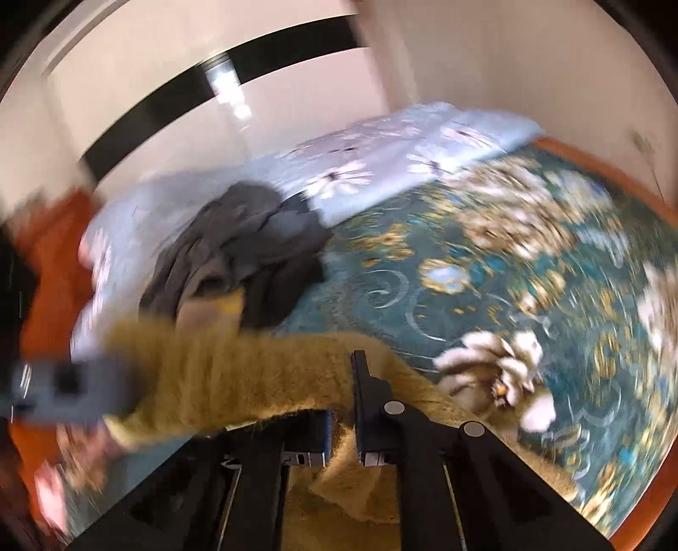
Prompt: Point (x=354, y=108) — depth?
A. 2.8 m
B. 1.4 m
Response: B

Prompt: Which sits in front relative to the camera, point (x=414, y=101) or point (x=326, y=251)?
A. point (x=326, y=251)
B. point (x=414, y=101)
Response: A

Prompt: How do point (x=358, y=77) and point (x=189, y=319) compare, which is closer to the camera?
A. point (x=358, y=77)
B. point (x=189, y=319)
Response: B

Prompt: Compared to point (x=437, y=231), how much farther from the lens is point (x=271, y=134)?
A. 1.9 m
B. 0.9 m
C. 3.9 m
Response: B

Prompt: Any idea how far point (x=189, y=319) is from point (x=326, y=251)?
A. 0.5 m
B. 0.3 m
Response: B

